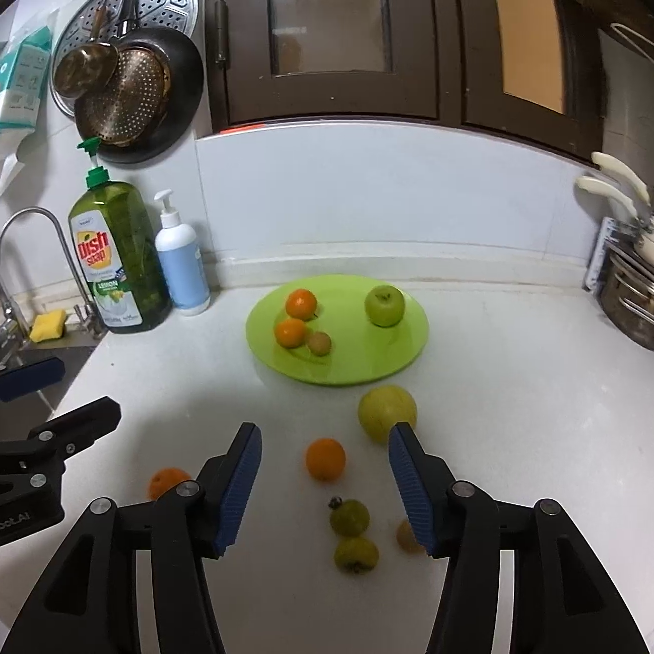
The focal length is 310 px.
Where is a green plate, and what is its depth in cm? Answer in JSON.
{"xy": [371, 372], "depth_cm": 30.9}
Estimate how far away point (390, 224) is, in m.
0.444
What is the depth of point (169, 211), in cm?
34.9
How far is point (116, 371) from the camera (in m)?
0.346
